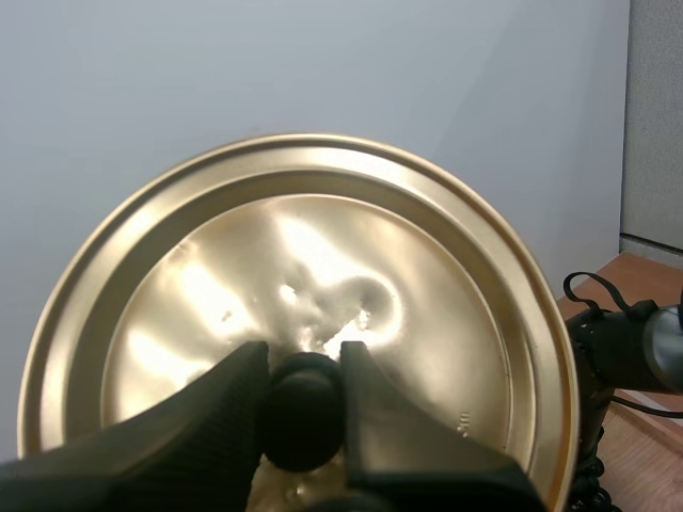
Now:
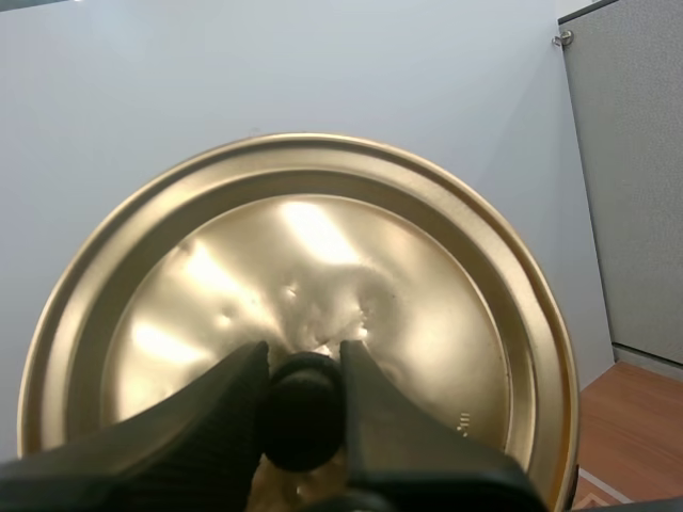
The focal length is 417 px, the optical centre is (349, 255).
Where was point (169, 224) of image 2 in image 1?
moved
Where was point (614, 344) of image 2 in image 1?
[621, 234]
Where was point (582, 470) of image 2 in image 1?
hidden
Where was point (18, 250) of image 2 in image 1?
out of view
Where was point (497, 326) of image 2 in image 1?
moved
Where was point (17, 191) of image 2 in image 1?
out of view
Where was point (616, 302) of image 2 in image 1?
[634, 188]
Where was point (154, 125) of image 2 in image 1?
out of view
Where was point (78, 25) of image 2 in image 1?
out of view
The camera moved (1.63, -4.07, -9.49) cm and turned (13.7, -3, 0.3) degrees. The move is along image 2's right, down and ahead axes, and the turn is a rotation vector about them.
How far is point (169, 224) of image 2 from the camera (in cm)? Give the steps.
Same point in image 1: it moved, so can't triangulate
Depth by eye: about 13.6 cm
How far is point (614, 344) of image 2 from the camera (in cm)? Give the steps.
Same point in image 1: (621, 234)
Lens distortion: small
With the camera's turn undone = (621, 234) rotated by (-13.7, 3, -0.3) degrees = (658, 334)
Shift in x = 658 - 614 = 44 px
Pixels from centre = 658 - 349 = 309 px
Depth = (focal length * move right - pixels from centre * move ahead) / shift = (417 * 1.63 - 309 * (-9.49)) / 44 = (679.71 - (-2932.41)) / 44 = 3612.12 / 44 = 82.1 cm
